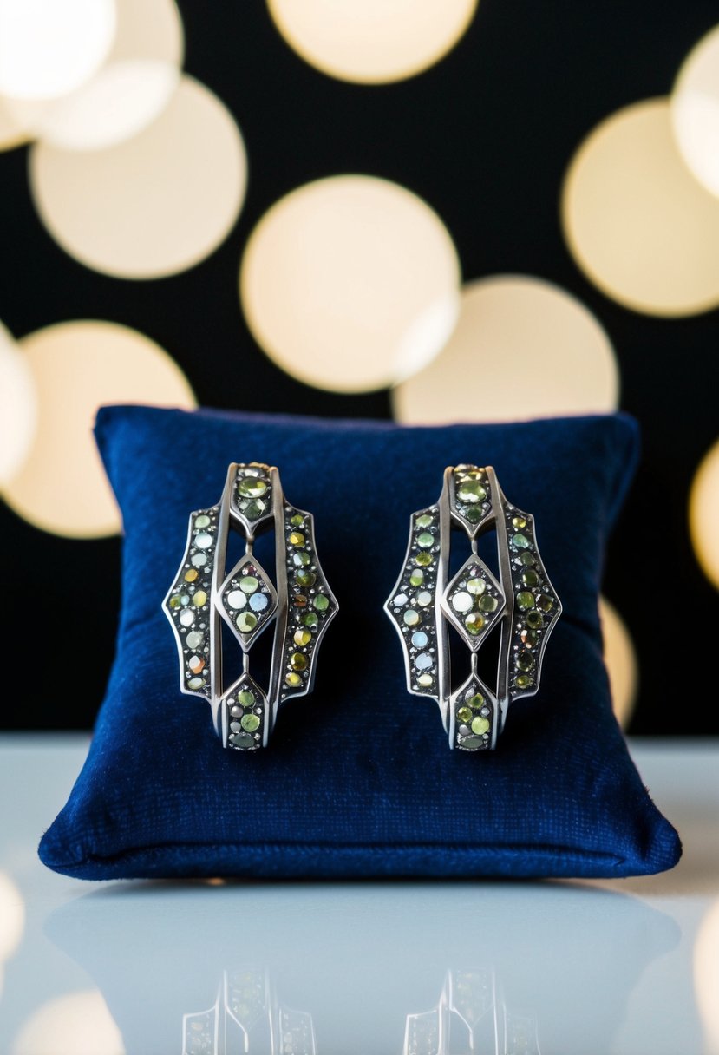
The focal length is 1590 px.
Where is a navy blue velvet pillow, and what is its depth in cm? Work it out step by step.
Location: (362, 707)
Edges: (108, 680), (604, 670)
Apparent size = sqrt((604 - 108)^2 + (680 - 670)^2) = 496 px
Real size ≈ 7.5 cm
Distance from the camera = focal length * real size / apparent size = 1590 * 7.5 / 496 = 24.0 cm
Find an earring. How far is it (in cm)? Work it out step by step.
Location: (249, 606)
Edges: (243, 749), (255, 462)
Apparent size = sqrt((255 - 243)^2 + (749 - 462)^2) = 287 px
Real size ≈ 4.3 cm
Distance from the camera = focal length * real size / apparent size = 1590 * 4.3 / 287 = 23.8 cm
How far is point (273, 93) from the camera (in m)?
0.348
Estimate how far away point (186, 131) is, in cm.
34.7
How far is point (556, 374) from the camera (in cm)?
35.1
